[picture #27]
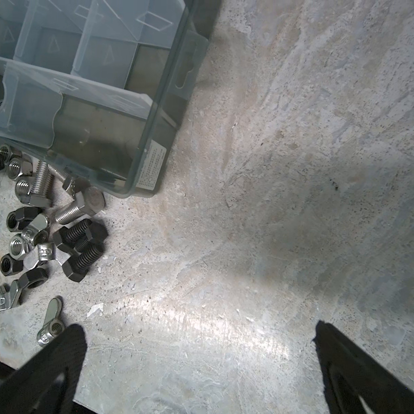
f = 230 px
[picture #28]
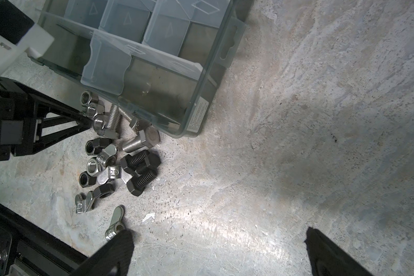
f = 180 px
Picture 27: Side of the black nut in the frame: left.
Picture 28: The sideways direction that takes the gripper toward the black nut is left.
